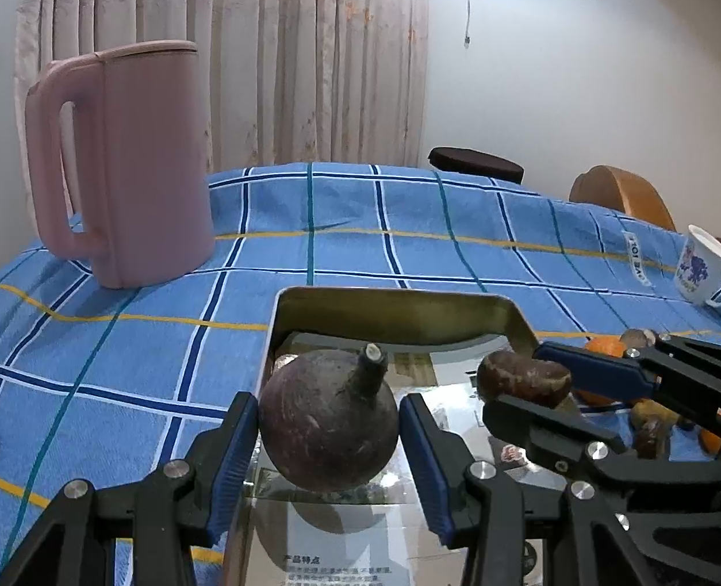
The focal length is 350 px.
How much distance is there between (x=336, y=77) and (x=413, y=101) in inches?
38.97

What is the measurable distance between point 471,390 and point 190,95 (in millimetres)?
315

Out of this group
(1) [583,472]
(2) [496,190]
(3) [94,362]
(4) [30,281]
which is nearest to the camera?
(1) [583,472]

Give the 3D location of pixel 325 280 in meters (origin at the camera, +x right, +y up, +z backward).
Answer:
(-0.029, 0.011, -0.298)

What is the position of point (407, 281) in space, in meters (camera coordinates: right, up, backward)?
(0.042, 0.010, -0.311)

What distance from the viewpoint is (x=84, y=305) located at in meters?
0.24

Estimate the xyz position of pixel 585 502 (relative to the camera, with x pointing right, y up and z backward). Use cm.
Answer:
(5.5, -4.8, -6.0)

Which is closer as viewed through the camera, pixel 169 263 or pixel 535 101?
pixel 169 263

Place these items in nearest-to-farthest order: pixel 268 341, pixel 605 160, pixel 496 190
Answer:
pixel 268 341
pixel 496 190
pixel 605 160

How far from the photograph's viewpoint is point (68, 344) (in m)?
0.19

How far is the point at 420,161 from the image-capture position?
2.54 metres

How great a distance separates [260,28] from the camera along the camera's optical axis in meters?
0.96

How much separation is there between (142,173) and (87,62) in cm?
10.9

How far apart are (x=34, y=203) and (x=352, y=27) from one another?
1739mm

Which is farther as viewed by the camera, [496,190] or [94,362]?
[496,190]

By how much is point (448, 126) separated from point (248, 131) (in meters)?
1.82

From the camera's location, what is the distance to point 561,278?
0.35 m

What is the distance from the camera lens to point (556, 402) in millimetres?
115

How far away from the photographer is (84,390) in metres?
0.16

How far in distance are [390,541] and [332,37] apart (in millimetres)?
1649

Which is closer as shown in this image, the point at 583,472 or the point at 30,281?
the point at 583,472

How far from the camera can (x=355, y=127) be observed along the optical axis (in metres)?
1.70

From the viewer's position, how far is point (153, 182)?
0.806 feet
